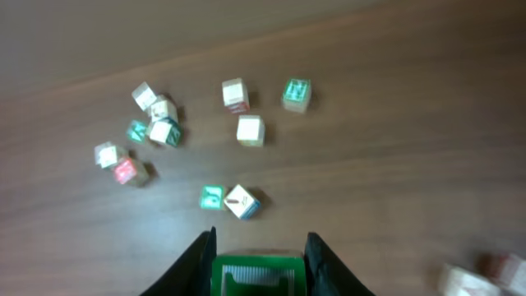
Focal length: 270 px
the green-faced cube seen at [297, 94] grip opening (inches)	1.4
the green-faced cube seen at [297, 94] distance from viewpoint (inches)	13.9
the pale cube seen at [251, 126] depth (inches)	14.0
